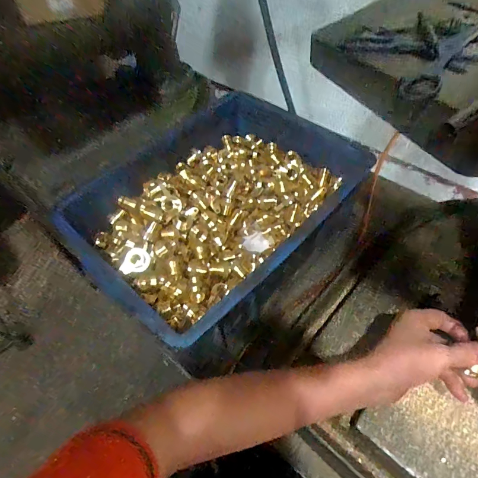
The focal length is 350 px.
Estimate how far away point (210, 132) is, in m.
0.488
